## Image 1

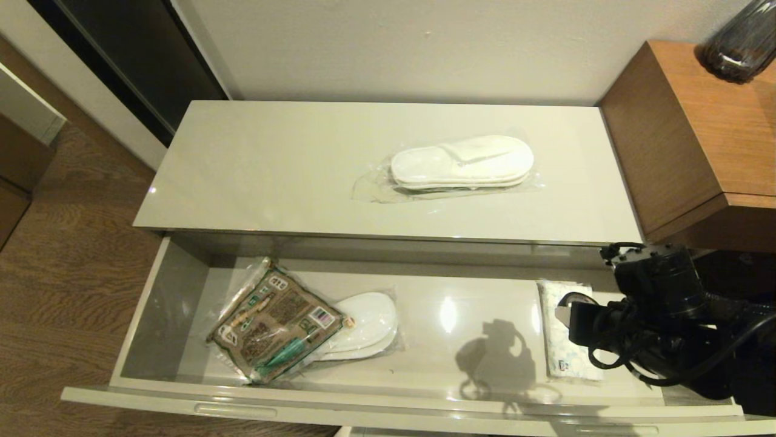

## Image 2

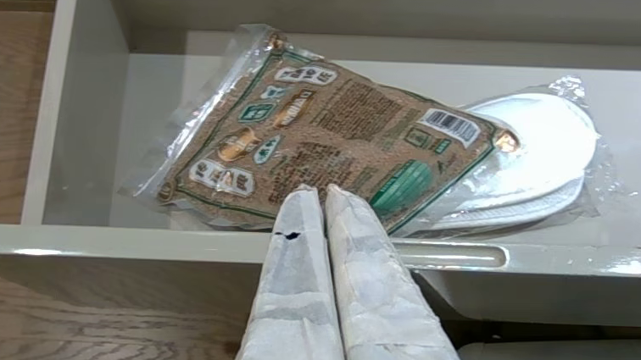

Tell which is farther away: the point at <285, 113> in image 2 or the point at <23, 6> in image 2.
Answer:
The point at <23, 6> in image 2
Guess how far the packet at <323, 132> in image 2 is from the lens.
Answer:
Approx. 51.9 cm
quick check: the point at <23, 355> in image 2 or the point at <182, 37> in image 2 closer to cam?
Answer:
The point at <182, 37> in image 2
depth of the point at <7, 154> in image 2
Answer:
Approx. 100.3 cm
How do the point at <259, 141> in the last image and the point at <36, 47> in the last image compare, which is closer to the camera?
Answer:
The point at <259, 141> in the last image
